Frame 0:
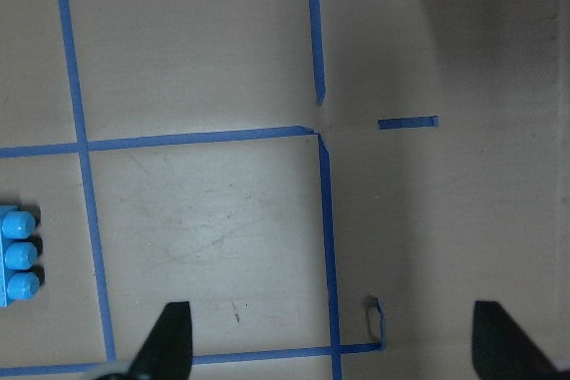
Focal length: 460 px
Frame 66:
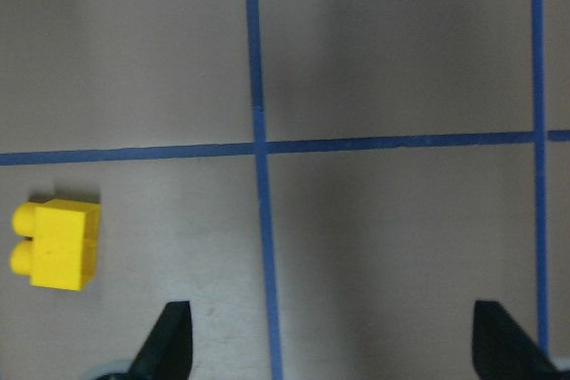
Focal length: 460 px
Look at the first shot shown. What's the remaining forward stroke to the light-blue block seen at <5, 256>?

11.0 in

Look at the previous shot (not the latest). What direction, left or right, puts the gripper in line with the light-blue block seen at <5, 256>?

Left

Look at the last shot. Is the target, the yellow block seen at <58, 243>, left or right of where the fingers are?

Left

